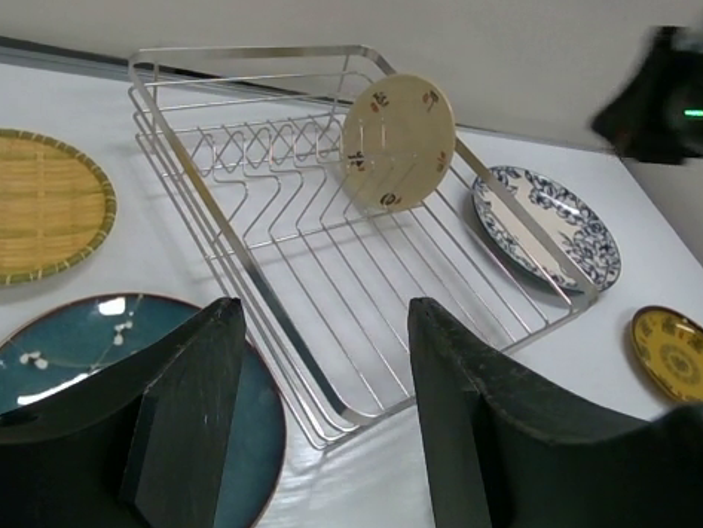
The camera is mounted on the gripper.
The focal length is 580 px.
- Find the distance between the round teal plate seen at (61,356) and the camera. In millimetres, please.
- 422 mm.
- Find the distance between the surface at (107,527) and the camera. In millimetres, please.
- 68 mm.
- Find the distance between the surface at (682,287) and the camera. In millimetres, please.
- 815 mm.
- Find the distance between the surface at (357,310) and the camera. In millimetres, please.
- 573 mm.
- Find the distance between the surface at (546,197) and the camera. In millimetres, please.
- 811 mm.
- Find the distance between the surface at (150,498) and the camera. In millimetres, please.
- 82 mm.
